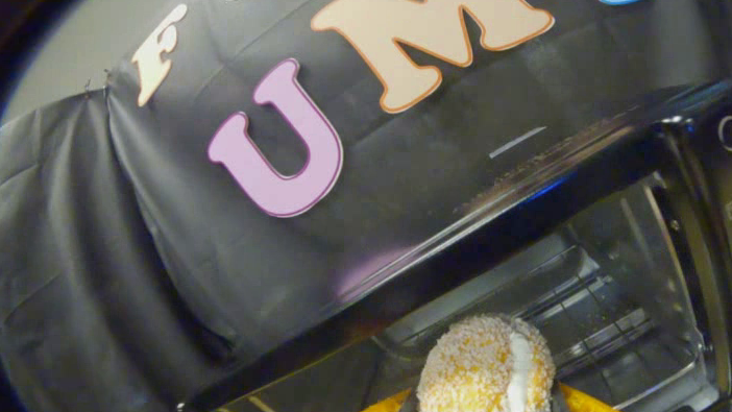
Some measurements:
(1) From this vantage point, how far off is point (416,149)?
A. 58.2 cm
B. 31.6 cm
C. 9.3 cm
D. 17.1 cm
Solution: A. 58.2 cm
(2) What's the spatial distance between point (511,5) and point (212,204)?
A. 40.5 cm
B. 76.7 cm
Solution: B. 76.7 cm
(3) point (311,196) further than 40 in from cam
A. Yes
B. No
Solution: B. No
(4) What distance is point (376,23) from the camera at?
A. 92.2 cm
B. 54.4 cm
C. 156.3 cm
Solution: B. 54.4 cm
